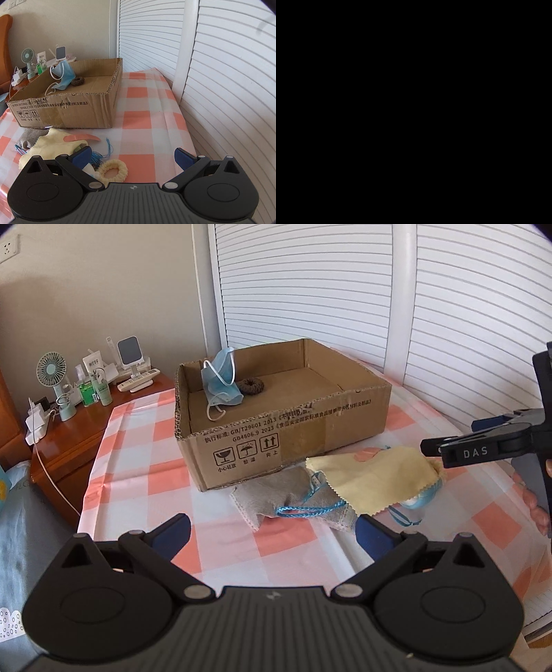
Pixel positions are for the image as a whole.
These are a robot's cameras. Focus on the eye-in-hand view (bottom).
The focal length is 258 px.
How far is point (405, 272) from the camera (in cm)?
33.9
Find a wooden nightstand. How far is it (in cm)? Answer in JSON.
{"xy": [69, 437], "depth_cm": 49.6}
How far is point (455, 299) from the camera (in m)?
0.301
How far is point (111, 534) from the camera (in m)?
0.232
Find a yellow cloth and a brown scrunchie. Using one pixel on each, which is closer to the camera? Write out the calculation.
Yellow cloth: at (376, 481), depth ≈ 20.8 cm
Brown scrunchie: at (250, 385), depth ≈ 42.9 cm
Comparison: 20.8 < 42.9
Answer: yellow cloth
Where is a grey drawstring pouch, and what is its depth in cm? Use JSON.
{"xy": [276, 496], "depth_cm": 23.7}
